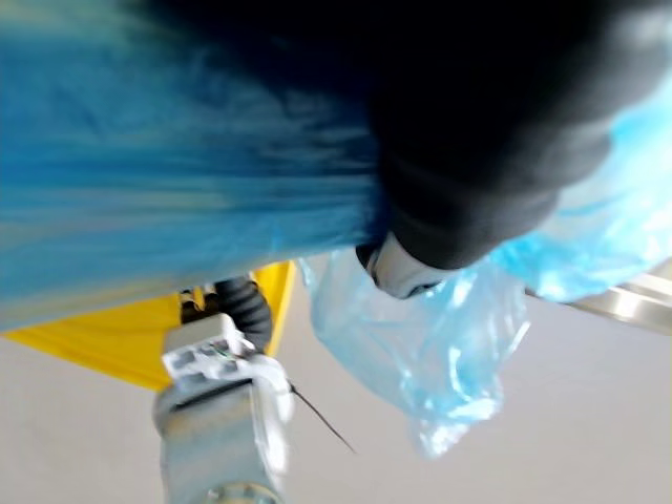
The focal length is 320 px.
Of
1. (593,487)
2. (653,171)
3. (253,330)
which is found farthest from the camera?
(593,487)

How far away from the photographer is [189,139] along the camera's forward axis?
61 mm

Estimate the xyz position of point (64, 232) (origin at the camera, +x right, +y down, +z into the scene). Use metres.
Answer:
(-0.054, -0.005, 0.061)

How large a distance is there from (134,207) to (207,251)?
20 millimetres

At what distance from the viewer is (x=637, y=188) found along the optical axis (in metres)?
0.127

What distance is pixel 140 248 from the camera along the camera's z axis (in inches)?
2.86

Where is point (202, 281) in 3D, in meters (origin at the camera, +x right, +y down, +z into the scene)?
(-0.043, 0.006, 0.094)

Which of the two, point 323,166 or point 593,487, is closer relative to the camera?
point 323,166

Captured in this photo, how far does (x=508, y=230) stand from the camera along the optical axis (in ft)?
0.221

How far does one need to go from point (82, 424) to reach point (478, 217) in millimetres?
599

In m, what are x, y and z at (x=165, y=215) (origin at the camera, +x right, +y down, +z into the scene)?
(-0.039, -0.010, 0.068)

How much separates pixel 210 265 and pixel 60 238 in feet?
0.100

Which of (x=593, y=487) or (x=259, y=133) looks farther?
(x=593, y=487)

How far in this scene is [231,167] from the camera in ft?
0.228

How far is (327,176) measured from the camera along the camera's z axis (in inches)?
3.03

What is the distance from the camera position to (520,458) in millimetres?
390

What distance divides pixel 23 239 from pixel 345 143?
6.7 centimetres

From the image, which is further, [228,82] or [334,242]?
[334,242]

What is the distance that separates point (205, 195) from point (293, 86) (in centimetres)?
3.0

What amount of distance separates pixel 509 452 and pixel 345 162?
450mm

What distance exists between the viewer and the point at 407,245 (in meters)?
0.077

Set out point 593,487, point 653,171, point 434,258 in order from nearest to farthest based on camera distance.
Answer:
point 434,258, point 653,171, point 593,487

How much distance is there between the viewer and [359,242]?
0.091m
